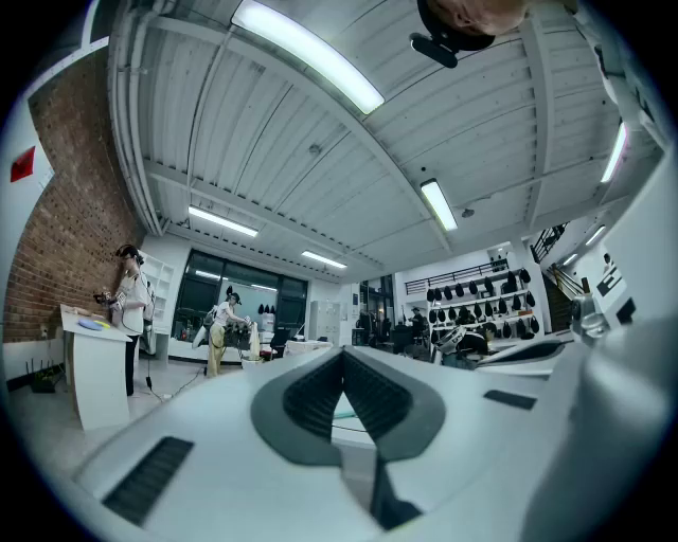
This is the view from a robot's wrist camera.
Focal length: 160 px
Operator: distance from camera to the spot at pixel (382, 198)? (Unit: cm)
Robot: 224.2 cm.
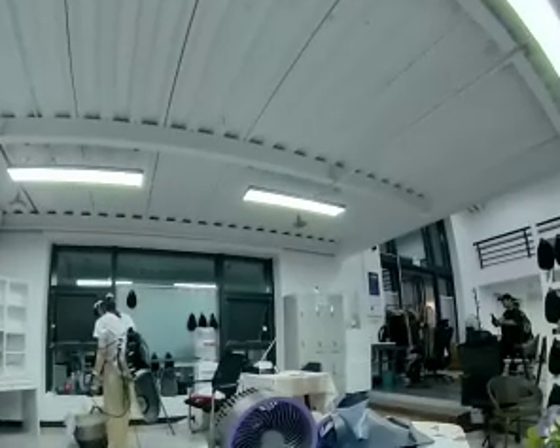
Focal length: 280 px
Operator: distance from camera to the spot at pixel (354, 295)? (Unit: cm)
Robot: 499.6 cm.
